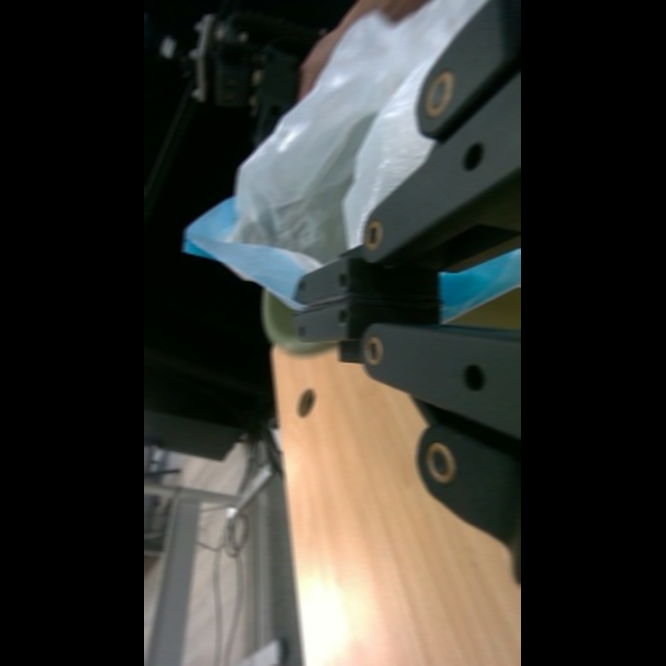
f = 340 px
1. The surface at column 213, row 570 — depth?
1.96 meters
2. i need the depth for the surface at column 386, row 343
0.07 meters
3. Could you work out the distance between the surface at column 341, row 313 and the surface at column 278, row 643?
1.65 meters
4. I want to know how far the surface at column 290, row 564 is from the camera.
1.43 meters
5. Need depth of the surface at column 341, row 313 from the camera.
0.09 meters
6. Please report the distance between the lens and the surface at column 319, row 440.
0.48 meters
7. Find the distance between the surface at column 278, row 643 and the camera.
1.26 meters
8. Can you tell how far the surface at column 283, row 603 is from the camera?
1.37 meters
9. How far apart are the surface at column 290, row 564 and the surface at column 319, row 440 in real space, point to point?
1.26 meters
